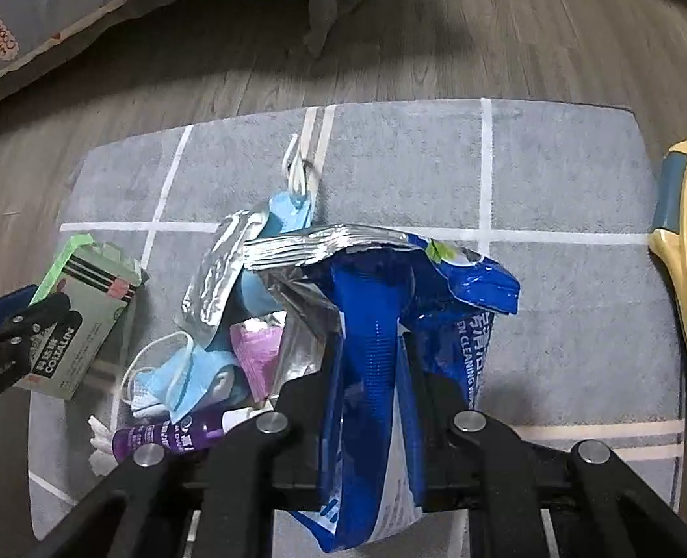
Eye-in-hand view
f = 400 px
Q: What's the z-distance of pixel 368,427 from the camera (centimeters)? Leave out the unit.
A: 11.8
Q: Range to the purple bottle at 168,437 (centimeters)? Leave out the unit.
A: 21.0
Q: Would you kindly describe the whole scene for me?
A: A grey cloth with white and beige stripes is spread on a wood-look floor, and a pile of items lies on it, including a blue packet, a light blue face mask, silver and pink wrappers, a purple container with a white cap and a green and grey box. Black gripper parts reach in from the bottom and left edges. A yellow and blue-grey object is partly visible at the right edge, and some fabric hangs into view at the top left.
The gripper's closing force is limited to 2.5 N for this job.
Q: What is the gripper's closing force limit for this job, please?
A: The closing force limit is 2.5 N.
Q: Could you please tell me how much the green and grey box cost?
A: I'm sorry, but I can't tell its price from the photo.
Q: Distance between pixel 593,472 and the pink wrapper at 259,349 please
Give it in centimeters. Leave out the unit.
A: 18.1
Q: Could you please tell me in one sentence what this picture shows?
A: A black gripper is positioned over a blue packet, with several other small items lying beside it on a grey cloth with pale stripes.
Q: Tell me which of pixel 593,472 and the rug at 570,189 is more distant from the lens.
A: rug at 570,189
